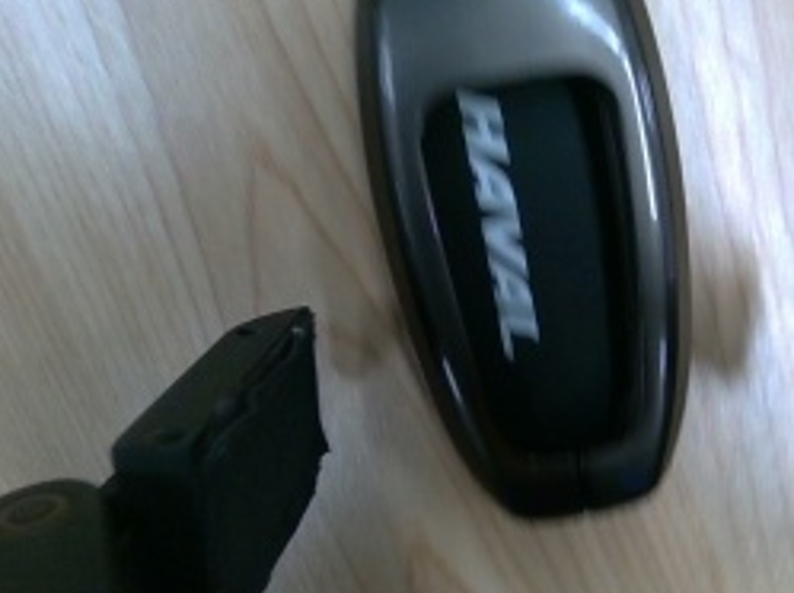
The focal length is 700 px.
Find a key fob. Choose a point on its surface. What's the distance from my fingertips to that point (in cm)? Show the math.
Where the fingertips would meet: pixel (557, 349), depth ≈ 11.2 cm
Key fob: pixel (521, 141), depth ≈ 9.8 cm
Ahead = object depth - fingertip depth = 9.8 - 11.2 = -1.4 cm
Right of the fingertips ≈ -0.6 cm
Down from the fingertips ≈ -3.0 cm
Straight-line distance = sqrt(ahead^2 + right^2 + down^2) = sqrt((-1.4)^2 + (-0.6)^2 + (-3.0)^2) = 3.4 cm
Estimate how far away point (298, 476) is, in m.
0.09
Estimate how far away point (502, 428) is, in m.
0.11
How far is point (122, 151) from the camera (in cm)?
10.6
